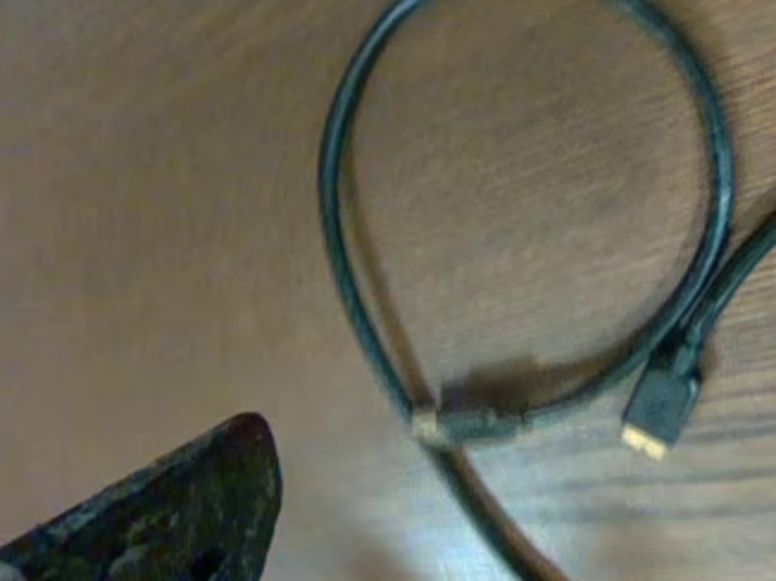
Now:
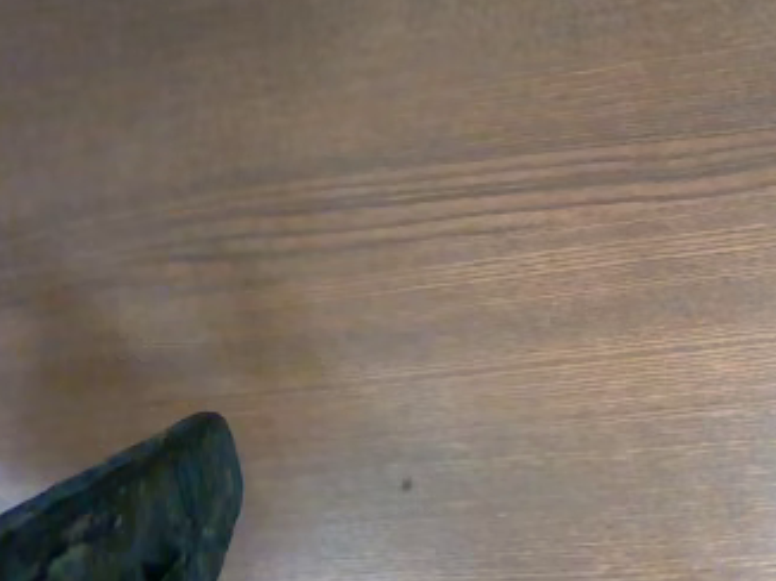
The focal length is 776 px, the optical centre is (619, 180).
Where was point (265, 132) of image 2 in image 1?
[613, 287]
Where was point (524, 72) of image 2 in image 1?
out of view
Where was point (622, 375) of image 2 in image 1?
out of view
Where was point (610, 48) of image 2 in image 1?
out of view
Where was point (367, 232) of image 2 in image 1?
out of view
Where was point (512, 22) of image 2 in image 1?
out of view
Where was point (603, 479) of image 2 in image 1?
out of view
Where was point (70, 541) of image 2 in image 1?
on the gripper
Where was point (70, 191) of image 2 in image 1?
[328, 408]
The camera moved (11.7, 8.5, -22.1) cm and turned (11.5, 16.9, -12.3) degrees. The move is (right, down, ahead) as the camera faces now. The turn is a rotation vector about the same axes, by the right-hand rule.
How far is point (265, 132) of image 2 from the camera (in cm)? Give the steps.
In image 1: (613, 287)
Lens distortion: small
With the camera's turn undone = (613, 287) rotated by (-11.5, -16.9, 12.3) degrees = (327, 432)
Parallax in y = 432 - 132 = 300 px
Pixels from centre = 432 - 180 = 252 px
Depth = (focal length * move down - pixels from centre * move ahead) / parallax = (776 * 8.5 - 252 * (-22.1)) / 300 = (6596 - (-5569.2)) / 300 = 12165.2 / 300 = 40.6 cm
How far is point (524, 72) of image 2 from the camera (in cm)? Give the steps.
In image 1: out of view, so can't triangulate
Depth by eye ≈ 38.9 cm
